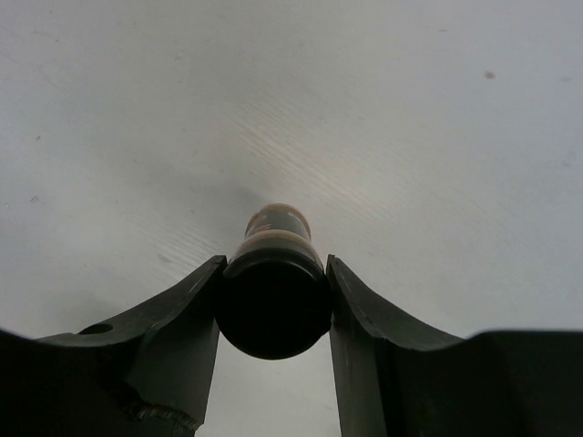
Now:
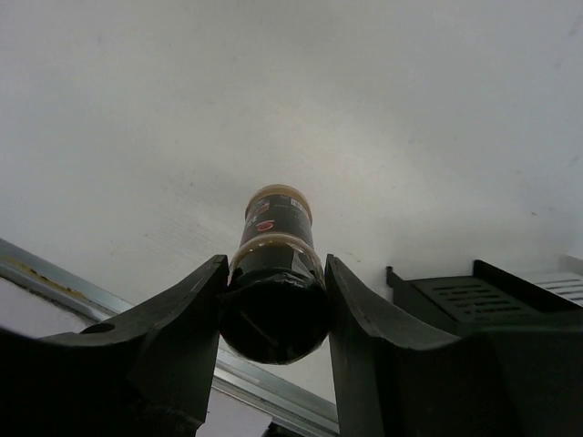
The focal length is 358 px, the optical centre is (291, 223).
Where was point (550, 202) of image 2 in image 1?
hidden
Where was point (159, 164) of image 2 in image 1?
hidden
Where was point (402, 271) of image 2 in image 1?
hidden
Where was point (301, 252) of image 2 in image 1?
moved
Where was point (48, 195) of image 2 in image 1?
out of view
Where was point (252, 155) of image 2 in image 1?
hidden
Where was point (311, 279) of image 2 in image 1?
moved
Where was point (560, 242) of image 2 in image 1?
hidden
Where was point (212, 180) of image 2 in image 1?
hidden
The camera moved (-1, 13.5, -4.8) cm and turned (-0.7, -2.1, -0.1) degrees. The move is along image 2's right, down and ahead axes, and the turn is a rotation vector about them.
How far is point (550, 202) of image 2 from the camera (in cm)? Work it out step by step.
Match in image 1: hidden, so can't triangulate
Depth by eye ≈ 39.0 cm
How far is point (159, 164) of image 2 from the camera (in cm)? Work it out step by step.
Match in image 1: hidden, so can't triangulate
Depth by eye ≈ 33.6 cm
